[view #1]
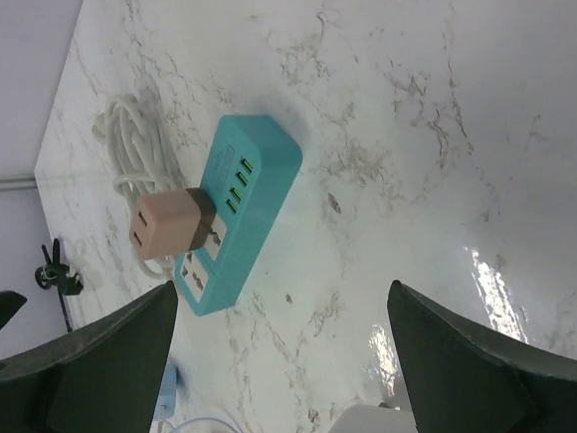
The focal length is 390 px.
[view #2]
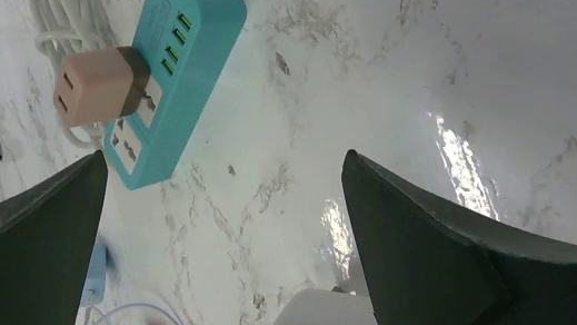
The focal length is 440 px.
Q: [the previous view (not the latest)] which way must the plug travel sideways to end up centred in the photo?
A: right
